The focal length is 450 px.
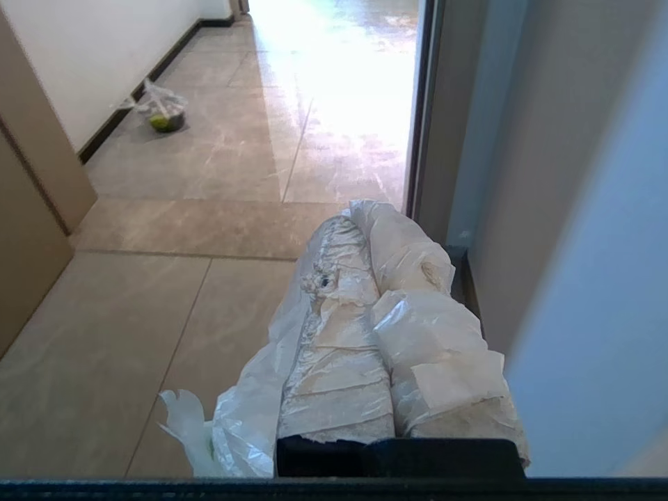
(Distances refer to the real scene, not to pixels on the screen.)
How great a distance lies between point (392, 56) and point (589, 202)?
6.289 feet

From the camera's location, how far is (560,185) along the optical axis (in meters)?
0.629

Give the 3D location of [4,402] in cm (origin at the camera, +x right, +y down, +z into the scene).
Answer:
(-72.1, 33.2, 97.3)

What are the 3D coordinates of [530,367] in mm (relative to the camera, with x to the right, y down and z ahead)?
(313, 188, 716)

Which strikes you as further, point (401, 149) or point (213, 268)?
point (401, 149)

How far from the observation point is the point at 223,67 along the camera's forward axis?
87.03 inches

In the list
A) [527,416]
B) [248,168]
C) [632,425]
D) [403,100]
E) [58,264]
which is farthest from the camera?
[403,100]

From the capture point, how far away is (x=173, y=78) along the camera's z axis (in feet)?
7.013

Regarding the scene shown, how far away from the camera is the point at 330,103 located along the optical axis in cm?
190.6

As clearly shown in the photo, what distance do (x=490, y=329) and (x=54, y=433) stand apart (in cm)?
93.0

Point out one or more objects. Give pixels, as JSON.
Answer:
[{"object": "trash bag", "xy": [236, 418]}]

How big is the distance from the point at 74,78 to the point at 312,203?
974 millimetres

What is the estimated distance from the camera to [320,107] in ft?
6.162

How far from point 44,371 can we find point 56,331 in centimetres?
11.4

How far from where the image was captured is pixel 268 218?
1.377 meters

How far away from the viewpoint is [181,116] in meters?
1.764

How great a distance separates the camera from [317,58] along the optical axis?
2240mm

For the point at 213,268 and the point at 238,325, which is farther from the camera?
the point at 213,268
